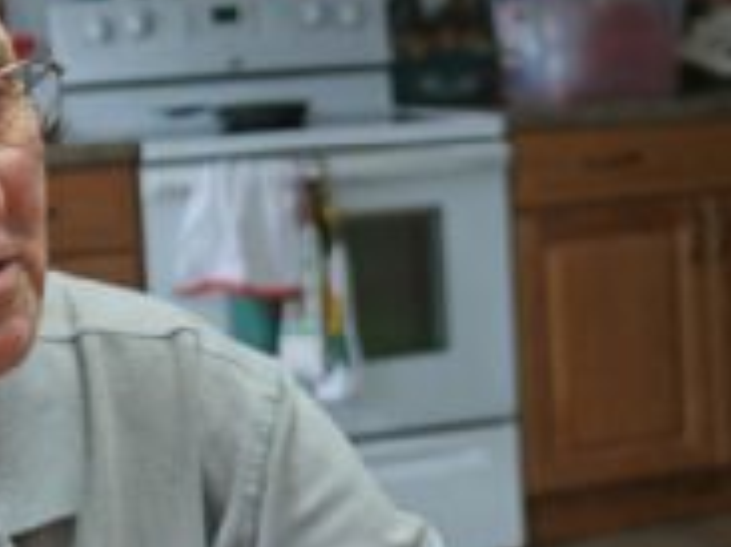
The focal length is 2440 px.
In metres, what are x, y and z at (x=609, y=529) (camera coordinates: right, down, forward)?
(0.48, 0.50, 4.79)

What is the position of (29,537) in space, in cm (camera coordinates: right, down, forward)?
(-18, 14, 131)

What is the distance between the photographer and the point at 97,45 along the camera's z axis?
4.72 m

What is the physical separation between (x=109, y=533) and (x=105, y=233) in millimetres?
2935

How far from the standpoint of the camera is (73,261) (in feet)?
13.9

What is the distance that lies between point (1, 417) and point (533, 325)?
10.8 ft

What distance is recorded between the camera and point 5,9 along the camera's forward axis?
4753 millimetres

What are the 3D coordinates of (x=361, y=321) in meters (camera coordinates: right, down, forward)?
(-0.01, 0.09, 4.45)

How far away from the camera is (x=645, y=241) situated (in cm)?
467

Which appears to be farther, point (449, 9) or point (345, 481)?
point (449, 9)

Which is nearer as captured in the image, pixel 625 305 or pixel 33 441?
pixel 33 441

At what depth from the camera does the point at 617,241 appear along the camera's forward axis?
4.64 meters

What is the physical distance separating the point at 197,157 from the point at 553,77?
835 mm

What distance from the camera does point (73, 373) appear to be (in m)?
1.39

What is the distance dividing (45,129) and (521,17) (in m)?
3.49

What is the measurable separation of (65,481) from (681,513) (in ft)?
11.9

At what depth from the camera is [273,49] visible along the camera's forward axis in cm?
485

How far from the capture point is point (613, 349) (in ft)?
15.3

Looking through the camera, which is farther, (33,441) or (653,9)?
(653,9)

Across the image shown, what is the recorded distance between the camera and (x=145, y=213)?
4.26 m

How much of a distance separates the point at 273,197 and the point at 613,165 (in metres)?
0.72
